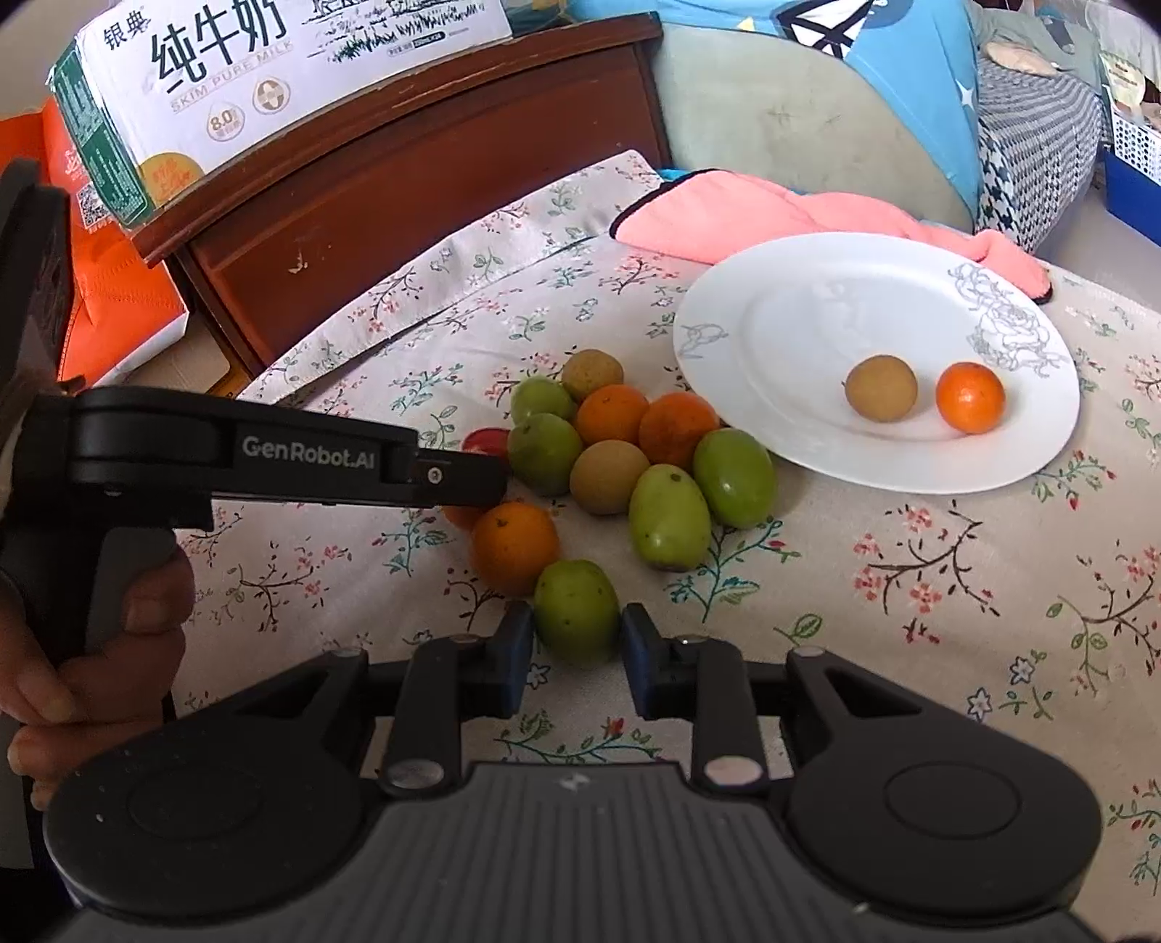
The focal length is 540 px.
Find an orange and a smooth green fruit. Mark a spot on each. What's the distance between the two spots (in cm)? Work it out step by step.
Orange: at (514, 538), depth ≈ 18.0 cm
Smooth green fruit: at (735, 479), depth ≈ 17.4 cm
Offset in the image plane ≈ 7.6 cm
Depth offset = 18.0 - 17.4 = 0.6 cm
Total distance = sqrt(offset in the image plane^2 + depth offset^2) = sqrt(7.6^2 + 0.6^2) = 7.6 cm
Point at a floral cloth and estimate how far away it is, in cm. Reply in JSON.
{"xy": [1014, 607], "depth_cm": 13.1}
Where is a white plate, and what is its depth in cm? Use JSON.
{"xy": [771, 332], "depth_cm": 24.5}
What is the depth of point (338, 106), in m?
0.280
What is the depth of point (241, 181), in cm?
27.0
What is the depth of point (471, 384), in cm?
29.2
